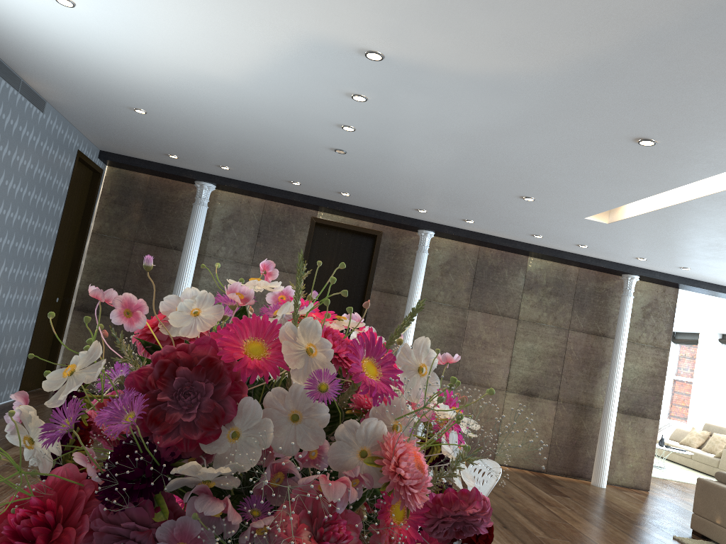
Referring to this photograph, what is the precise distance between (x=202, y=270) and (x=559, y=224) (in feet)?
14.7

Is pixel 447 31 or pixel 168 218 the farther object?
pixel 168 218

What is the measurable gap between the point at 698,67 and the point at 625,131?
96 cm

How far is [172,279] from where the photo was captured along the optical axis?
8164 millimetres

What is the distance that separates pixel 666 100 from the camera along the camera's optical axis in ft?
11.5

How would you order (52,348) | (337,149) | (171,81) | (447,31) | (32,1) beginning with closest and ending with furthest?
(447,31) < (32,1) < (171,81) < (337,149) < (52,348)

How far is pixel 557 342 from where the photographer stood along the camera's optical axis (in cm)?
877

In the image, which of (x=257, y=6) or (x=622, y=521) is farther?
(x=622, y=521)

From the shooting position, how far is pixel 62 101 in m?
5.91

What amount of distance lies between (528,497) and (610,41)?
5274 mm

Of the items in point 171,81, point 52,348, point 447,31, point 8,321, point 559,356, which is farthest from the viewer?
point 559,356

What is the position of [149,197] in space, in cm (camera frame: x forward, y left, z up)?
(820, 279, 98)

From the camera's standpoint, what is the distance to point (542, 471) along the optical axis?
8.61 m

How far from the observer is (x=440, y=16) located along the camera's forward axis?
3.08m

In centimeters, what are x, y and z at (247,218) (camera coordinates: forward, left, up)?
(835, 153, 71)

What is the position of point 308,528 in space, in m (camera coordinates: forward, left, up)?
(0.54, 0.05, -0.22)

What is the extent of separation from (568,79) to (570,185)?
2094 millimetres

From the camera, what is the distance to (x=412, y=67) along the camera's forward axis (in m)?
3.71

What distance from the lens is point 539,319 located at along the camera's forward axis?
8756 millimetres

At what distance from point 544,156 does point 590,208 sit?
1500mm

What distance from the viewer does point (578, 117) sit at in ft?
13.0

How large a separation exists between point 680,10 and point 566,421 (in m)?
6.99

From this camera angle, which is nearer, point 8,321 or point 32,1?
point 32,1
